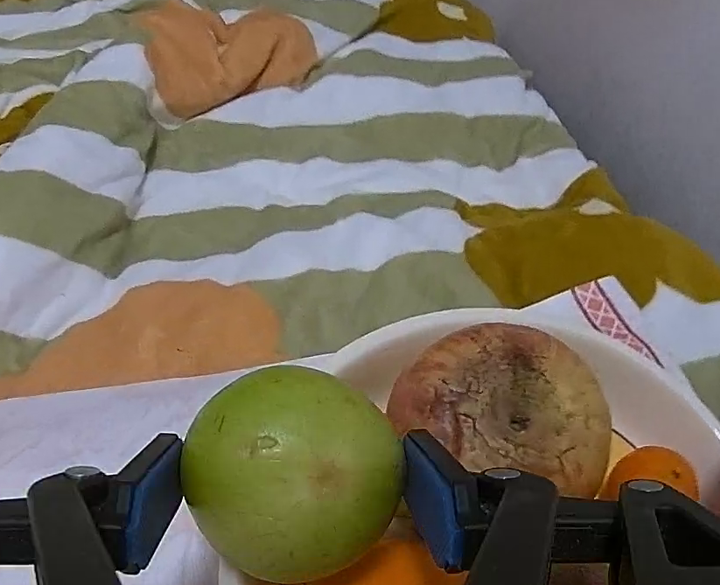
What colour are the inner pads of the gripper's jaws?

The inner pads of the gripper's jaws are blue.

How far does the green apple near (293,473) sit from the point at (206,318) (cm)?

32.7cm

Checking: how far is the white bowl near (681,399) from the point at (716,294) (cm)?

27.3cm

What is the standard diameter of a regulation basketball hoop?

About 45.7 centimetres (18 inches)

I'd like the distance from the camera to the point at (373,397). Report lengths in cm.

22.6cm

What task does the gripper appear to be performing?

The gripper appears to be moving a round green fruit into or out of a bowl of fruit.

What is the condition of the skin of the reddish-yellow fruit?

The skin of the reddish-yellow fruit is wrinkled and has dark, discoloured patches.

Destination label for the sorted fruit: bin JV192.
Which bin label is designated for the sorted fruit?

Bin JV192

